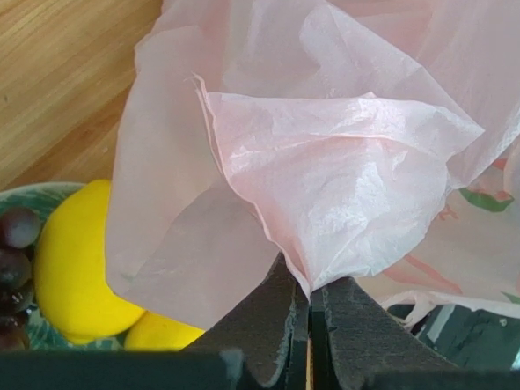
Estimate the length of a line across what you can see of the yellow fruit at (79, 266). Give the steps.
Real size ≈ 7.4 cm
Edge pixels: (62, 203), (98, 338)
Apparent size = √((98 - 62)² + (338 - 203)²) = 140 px
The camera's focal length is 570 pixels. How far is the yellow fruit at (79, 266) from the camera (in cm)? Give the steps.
Depth = focal length × real size / apparent size = 570 × 7.4 / 140 = 30.1 cm
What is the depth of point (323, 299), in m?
0.10
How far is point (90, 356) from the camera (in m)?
0.03
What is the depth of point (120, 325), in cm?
30.7
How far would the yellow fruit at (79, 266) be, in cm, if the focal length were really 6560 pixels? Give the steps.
Depth = focal length × real size / apparent size = 6560 × 7.4 / 140 = 346.7 cm
